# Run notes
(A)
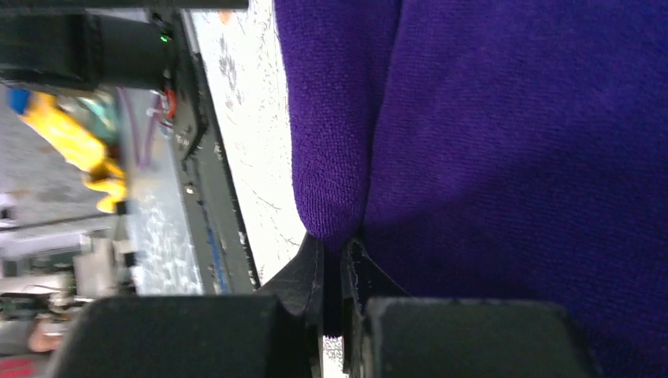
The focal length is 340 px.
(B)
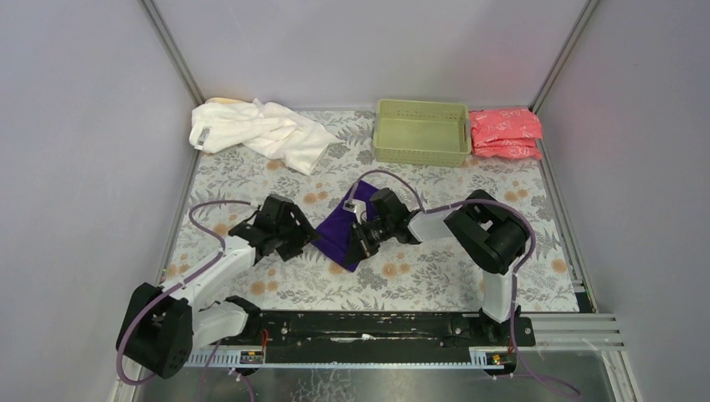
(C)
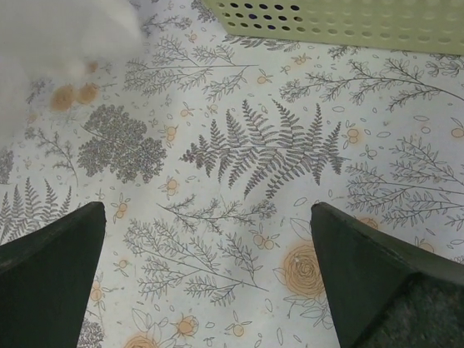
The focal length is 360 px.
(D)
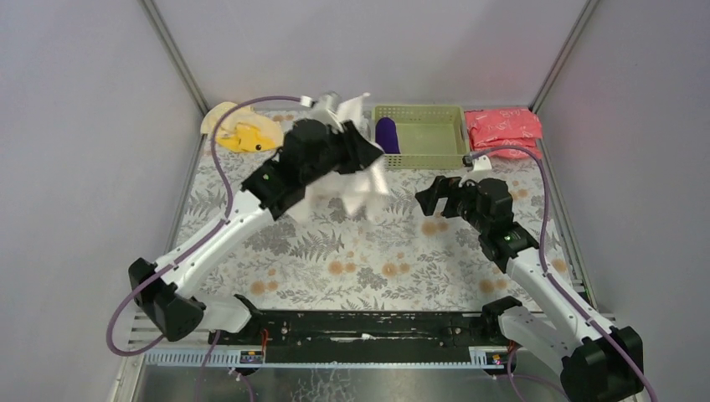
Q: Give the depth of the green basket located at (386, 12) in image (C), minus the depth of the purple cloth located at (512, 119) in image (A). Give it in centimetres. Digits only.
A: 18.1
